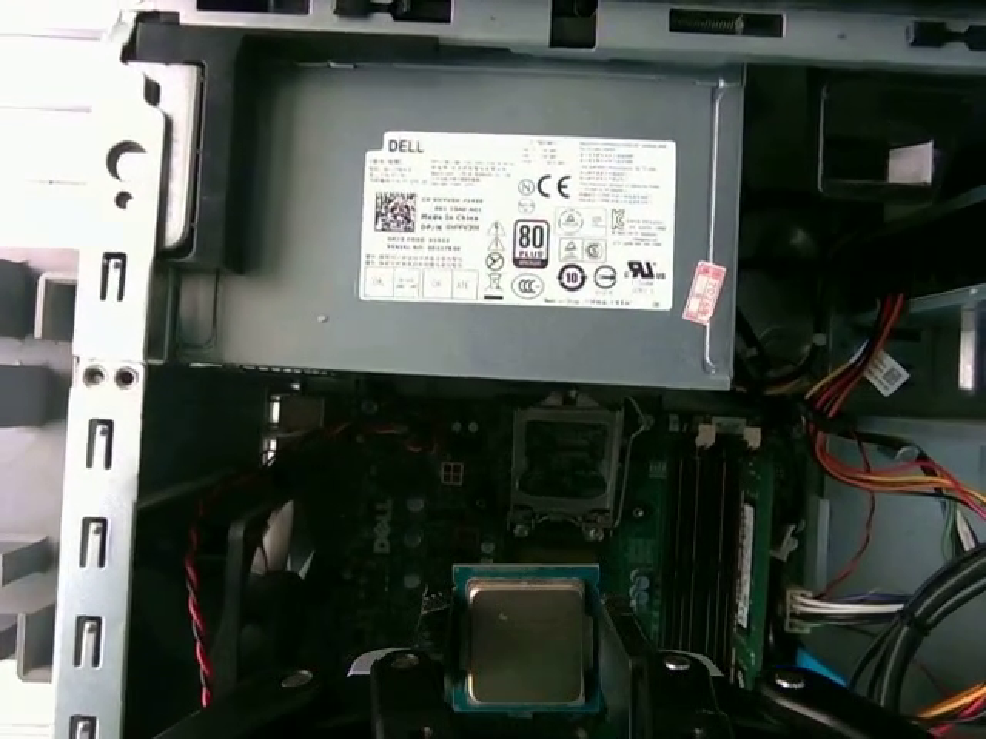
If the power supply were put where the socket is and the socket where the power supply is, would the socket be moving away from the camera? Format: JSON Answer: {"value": "no"}
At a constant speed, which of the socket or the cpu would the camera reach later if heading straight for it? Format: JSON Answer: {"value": "the socket"}
